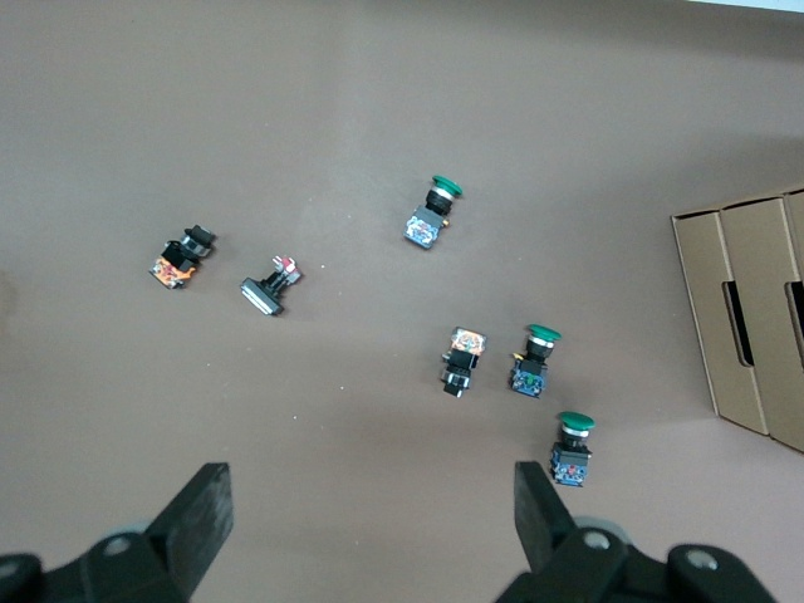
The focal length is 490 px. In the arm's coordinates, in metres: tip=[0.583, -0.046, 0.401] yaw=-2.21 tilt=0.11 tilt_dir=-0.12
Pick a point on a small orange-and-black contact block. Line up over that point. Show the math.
Small orange-and-black contact block: at (461, 358)
Where the gripper would land: (411, 347)
Gap right in the picture ≈ 0.056 m
Gap up in the picture ≈ -0.012 m
Picture right, in the arm's axes = (cos(yaw), sin(yaw)) = (cos(-2.21), sin(-2.21)) = (-0.597, -0.803)
Picture up, in the arm's axes = (-sin(yaw), cos(yaw)) = (0.803, -0.597)
Move = gap right × picture right + gap up × picture up = 0.056 × (-0.597, -0.803) + (-0.012) × (0.803, -0.597) = (-0.043, -0.038) m
Goal = tip + move = (0.583, -0.046) + (-0.043, -0.038) = (0.540, -0.084) m
Length of the move = √((-0.043)² + (-0.038)²) = 0.057 m
Lined up before the move (within 0.02 m)? 0.057 ≥ 0.02, so no
